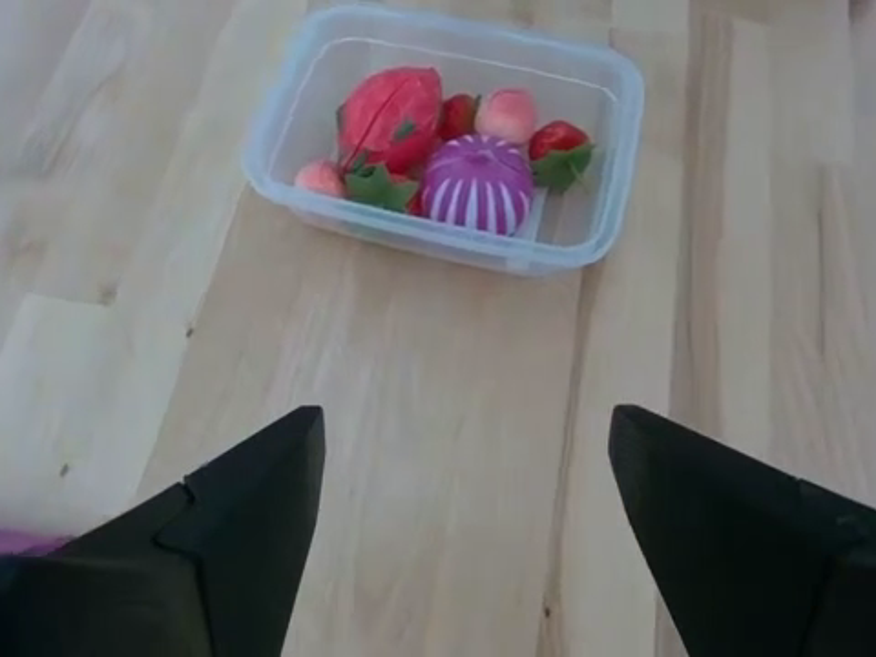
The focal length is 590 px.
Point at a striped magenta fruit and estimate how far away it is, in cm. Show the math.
Pixel: (475, 185)
Endpoints: (425, 170), (532, 194)
Size in pixels = √((532 − 425)² + (194 − 170)²) = 110 px
Physical size ≈ 5.2 cm
Depth = focal length × physical size ÷ size in pixels = 590 × 5.2 ÷ 110 = 27.9 cm
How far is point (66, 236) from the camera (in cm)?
31.8
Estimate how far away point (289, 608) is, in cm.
8.8
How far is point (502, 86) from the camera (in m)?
0.310
